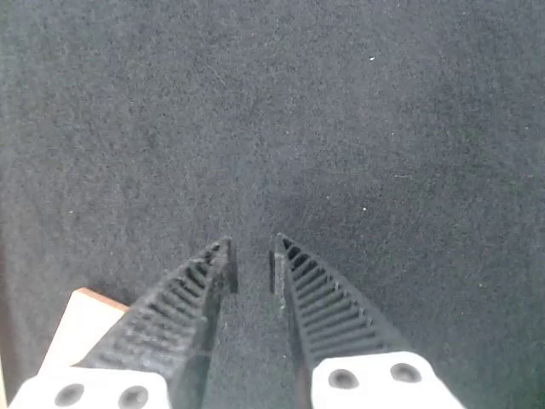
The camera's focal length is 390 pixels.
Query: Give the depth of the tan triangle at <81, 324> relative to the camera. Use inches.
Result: That's 6 inches.
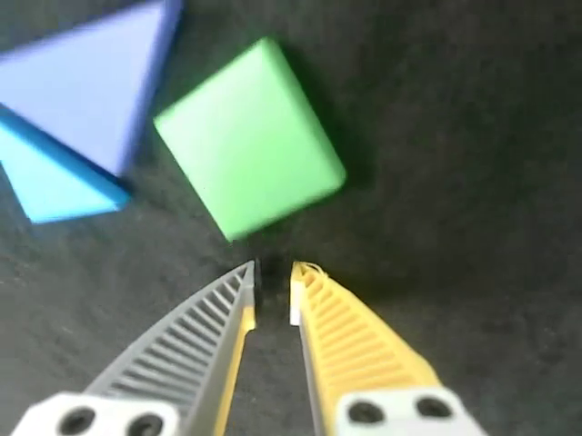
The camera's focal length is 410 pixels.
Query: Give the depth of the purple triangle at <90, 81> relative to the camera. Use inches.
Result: That's 5 inches.
